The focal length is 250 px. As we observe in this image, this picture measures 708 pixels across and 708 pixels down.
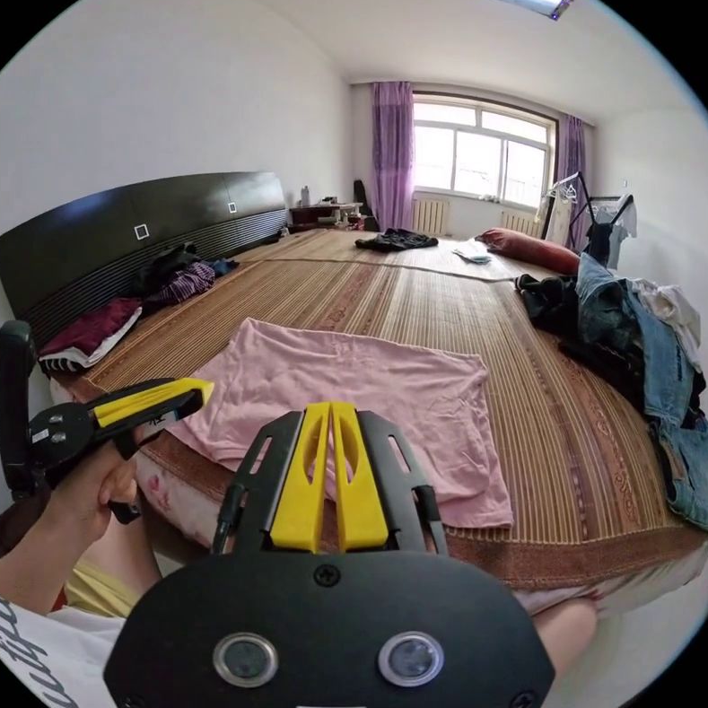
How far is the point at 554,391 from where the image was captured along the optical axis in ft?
3.814

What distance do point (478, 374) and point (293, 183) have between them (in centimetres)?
647.0

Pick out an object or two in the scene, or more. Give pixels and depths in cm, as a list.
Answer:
- pink shirt [367, 390]: 118.8 cm

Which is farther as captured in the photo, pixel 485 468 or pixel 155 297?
pixel 155 297

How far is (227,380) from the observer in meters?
1.212

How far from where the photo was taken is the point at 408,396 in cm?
115.9

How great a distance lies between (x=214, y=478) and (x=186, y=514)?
0.732ft

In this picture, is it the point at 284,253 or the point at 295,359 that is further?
the point at 284,253

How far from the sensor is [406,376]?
4.187 ft

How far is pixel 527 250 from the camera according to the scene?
10.508 ft

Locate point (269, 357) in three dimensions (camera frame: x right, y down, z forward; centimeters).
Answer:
(-47.6, 1.5, 138.4)

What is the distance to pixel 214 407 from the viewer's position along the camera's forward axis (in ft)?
3.442

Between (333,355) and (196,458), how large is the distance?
86.9cm

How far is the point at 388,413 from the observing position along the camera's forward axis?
1.069 meters

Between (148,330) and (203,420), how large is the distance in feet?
4.576

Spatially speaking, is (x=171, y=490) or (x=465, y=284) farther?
(x=465, y=284)

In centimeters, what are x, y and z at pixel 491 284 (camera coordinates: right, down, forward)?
(145.3, -74.1, 243.8)

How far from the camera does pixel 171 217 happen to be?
2714mm
